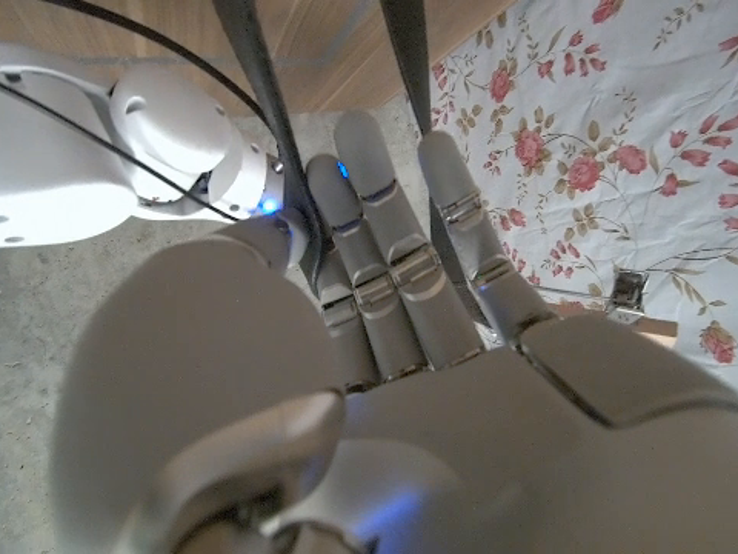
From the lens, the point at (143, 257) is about 64.3 cm away.
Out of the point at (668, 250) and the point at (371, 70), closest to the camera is the point at (668, 250).
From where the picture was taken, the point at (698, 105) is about 40.9 cm away.
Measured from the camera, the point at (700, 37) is 39.6 cm away.
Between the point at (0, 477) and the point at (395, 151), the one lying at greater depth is the point at (395, 151).
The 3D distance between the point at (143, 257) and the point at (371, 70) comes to 53.9 cm.
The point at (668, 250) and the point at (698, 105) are 16.3 cm apart.
